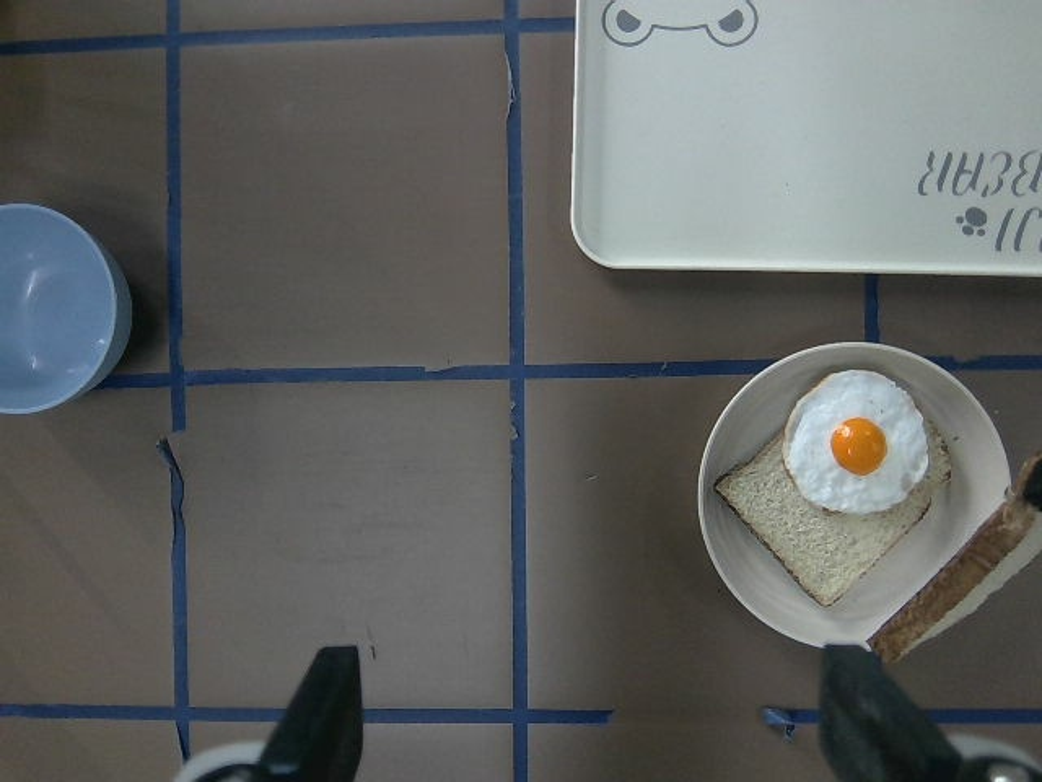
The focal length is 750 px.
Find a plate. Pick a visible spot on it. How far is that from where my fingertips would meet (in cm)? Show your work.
Where the fingertips would meet: pixel (584, 665), depth ≈ 16.0 cm
Plate: pixel (754, 416), depth ≈ 49.9 cm
Ahead = object depth - fingertip depth = 49.9 - 16.0 = 33.9 cm
Right of the fingertips ≈ 13.9 cm
Down from the fingertips ≈ -4.3 cm
Distance = sqrt(ahead^2 + right^2 + down^2) = sqrt(33.9^2 + 13.9^2 + (-4.3)^2) = 36.9 cm
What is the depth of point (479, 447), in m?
0.523
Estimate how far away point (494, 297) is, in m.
0.523
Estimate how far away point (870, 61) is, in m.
0.509
